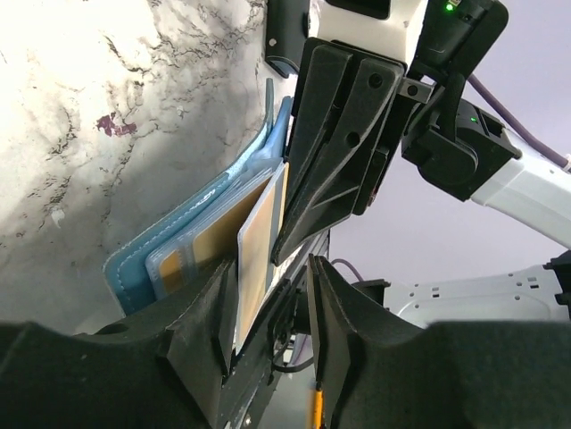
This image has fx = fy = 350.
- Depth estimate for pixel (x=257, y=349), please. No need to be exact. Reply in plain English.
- Looks like 16 inches.
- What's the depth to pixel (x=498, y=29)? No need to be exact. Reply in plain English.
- 9 inches from the camera.
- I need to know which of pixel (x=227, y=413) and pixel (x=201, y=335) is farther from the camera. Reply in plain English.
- Pixel (x=227, y=413), by depth.
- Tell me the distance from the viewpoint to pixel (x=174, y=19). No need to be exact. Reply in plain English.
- Roughly 8 inches from the viewpoint.
